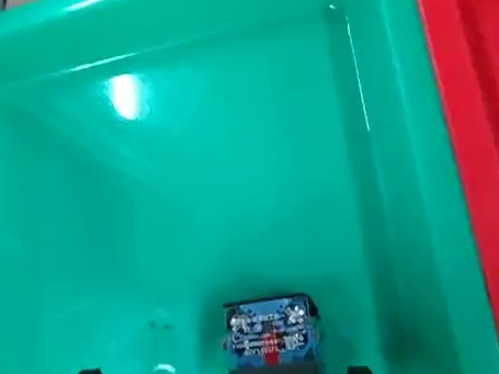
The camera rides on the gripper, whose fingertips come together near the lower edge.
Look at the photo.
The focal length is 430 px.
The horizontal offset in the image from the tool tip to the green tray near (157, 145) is 0.040 meters to the left.
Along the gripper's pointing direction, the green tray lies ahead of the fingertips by 0.070 meters.
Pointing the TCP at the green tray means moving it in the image up.
